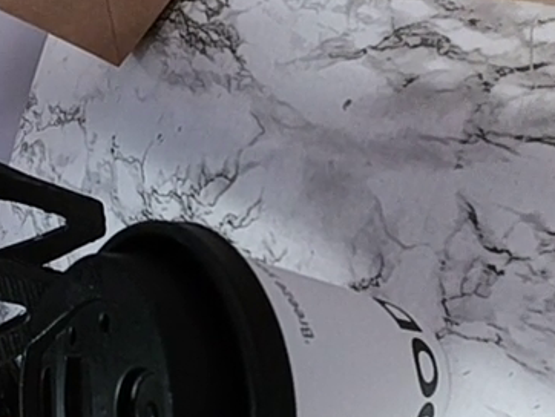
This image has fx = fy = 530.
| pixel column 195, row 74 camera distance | 31.7 cm |
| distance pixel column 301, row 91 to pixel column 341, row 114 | 2.9 cm |
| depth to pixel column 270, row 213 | 25.2 cm |
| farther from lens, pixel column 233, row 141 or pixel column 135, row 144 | Pixel column 135, row 144 |
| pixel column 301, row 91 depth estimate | 25.3 cm |
